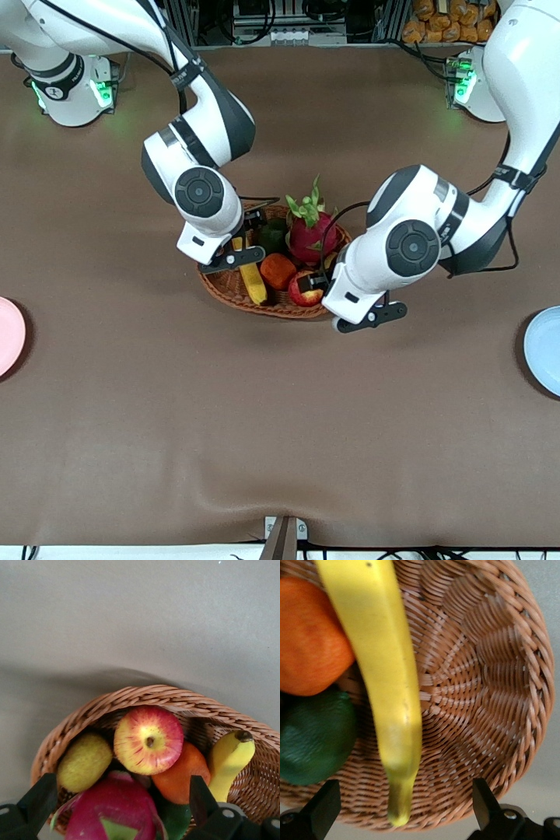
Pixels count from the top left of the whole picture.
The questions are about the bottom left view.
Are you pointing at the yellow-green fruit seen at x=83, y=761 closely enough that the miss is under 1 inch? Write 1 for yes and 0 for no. 0
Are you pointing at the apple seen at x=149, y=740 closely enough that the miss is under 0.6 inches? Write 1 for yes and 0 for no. 0
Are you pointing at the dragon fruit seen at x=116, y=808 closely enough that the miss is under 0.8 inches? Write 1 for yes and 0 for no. 0
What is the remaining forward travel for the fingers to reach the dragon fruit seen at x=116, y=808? ~2.1 inches
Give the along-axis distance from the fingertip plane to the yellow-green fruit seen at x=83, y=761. ~2.3 inches
